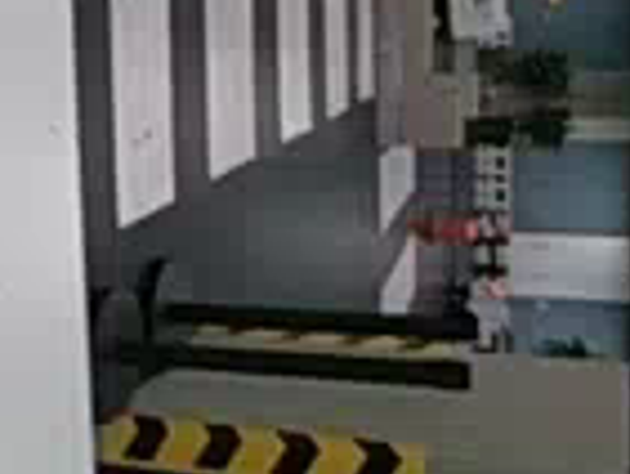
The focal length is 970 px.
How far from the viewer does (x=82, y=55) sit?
2.217 meters

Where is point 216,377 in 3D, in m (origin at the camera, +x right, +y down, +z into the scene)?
(-0.285, 0.390, 2.794)

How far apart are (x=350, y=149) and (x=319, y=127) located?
849 millimetres

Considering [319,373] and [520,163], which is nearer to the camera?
[319,373]

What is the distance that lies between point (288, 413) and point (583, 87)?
11200 millimetres

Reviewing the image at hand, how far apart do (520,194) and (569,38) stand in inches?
85.35

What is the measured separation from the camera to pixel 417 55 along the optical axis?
7.277 metres

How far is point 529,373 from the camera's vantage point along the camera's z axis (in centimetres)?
286.1

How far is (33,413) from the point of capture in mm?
566

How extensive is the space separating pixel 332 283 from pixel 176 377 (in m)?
2.567

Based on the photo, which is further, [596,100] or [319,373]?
[596,100]

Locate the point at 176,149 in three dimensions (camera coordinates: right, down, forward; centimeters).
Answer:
(-41.6, -26.2, 285.8)

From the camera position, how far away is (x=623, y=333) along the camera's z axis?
13.107 metres

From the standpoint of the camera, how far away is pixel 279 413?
2548mm

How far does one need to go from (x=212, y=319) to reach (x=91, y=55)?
0.859 metres

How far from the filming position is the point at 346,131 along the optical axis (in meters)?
5.399

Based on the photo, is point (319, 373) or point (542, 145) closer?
point (319, 373)

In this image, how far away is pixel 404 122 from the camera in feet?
21.831

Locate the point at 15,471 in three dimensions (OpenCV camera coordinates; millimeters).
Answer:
(-169, 131, 550)

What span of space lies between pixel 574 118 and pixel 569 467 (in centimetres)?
1124.7

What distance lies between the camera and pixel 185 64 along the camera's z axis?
2.903 metres
